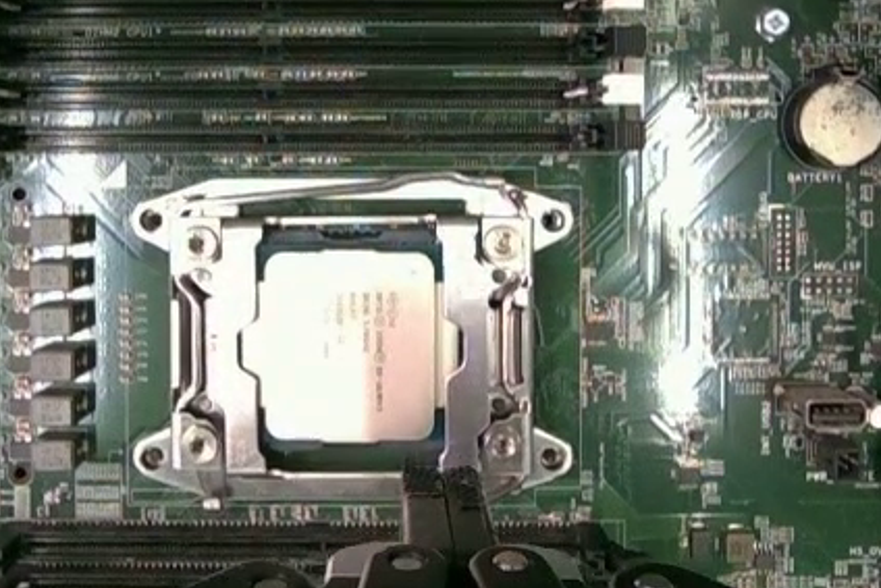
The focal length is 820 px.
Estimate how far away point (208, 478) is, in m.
0.191
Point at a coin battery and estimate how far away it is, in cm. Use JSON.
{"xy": [832, 117], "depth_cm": 18.8}
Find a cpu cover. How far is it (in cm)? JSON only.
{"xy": [204, 333], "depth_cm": 18.9}
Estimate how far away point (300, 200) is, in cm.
19.1
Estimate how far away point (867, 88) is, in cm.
18.8
